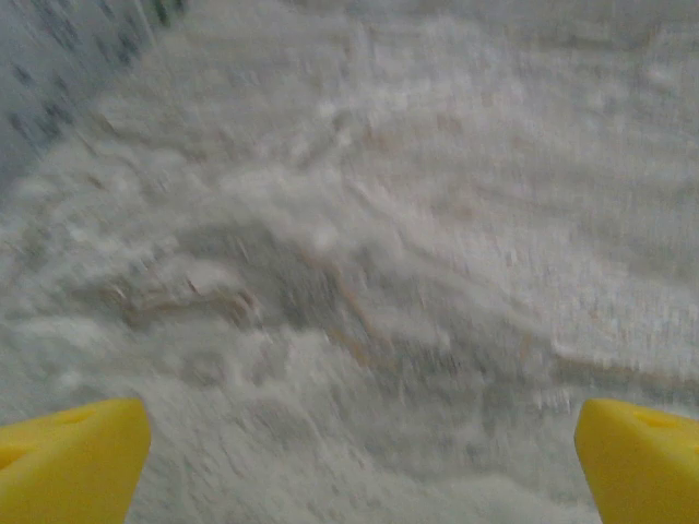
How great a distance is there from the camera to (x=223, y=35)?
0.34m

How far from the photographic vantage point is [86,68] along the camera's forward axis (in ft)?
1.15

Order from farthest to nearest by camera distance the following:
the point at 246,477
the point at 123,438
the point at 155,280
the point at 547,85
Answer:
the point at 547,85
the point at 155,280
the point at 246,477
the point at 123,438

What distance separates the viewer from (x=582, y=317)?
16.2 centimetres

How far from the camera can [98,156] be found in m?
0.25

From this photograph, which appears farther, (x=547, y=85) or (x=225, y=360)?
(x=547, y=85)

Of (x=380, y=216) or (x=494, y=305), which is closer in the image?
(x=494, y=305)

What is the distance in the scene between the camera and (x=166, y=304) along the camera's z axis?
17.9cm

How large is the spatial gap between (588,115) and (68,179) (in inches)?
11.67

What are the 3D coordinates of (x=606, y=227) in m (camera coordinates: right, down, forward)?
(0.112, -0.016, 0.189)

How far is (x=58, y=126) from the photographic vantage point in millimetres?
325

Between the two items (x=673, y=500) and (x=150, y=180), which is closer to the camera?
(x=673, y=500)

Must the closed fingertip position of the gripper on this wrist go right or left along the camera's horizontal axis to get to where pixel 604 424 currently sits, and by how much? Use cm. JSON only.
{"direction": "right", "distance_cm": 4.7}

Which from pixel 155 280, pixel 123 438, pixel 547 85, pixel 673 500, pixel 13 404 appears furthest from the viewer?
pixel 547 85

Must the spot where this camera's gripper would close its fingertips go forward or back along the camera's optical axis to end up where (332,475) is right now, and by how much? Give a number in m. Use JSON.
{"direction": "forward", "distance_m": 0.041}

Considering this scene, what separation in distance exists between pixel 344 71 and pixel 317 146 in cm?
8.4

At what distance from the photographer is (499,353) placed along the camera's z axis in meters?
0.16

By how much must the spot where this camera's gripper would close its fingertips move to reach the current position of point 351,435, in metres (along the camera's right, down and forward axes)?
(-0.003, 0.022, 0.048)

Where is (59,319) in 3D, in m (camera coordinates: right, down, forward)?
(-0.124, 0.024, 0.178)

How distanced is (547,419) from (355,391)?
0.211 feet

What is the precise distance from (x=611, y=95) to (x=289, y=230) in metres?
0.21

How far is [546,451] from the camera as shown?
13.4 centimetres

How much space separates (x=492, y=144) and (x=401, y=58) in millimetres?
111

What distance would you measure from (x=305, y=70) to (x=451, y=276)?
0.20 m

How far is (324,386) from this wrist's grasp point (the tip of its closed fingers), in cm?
6.1

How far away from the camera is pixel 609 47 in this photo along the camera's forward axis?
0.947 feet

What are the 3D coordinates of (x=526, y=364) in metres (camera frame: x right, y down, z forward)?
(0.061, 0.036, 0.152)
